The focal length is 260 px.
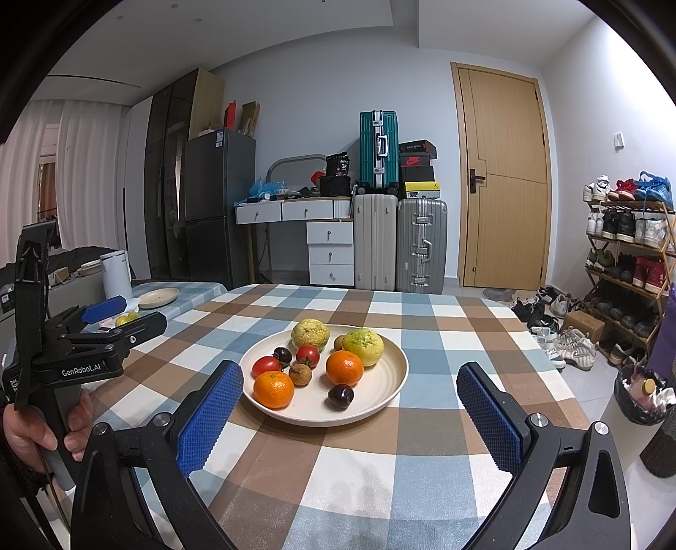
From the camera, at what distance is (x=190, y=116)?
6.136 feet

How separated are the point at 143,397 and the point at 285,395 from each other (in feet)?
0.669

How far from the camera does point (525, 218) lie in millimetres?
2268

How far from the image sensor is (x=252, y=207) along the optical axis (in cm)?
207.8

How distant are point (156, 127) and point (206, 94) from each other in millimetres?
768

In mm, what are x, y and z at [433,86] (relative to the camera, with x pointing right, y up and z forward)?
(895, 2210, 2025)

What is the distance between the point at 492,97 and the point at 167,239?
3.969 meters

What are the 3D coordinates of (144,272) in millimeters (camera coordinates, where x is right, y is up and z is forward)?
(-2609, 259, 2531)

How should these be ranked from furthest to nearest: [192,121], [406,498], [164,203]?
[164,203], [192,121], [406,498]

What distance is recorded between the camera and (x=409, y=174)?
7.235ft

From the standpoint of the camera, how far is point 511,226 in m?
2.329

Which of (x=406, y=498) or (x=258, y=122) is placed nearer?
(x=406, y=498)

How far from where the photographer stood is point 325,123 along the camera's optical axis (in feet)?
7.635

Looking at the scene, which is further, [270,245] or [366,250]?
[270,245]

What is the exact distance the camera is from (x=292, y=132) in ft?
7.858

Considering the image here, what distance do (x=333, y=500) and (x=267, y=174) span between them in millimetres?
2793

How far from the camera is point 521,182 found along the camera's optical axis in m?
2.164

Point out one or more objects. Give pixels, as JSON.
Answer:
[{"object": "cream plate", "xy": [382, 398]}]
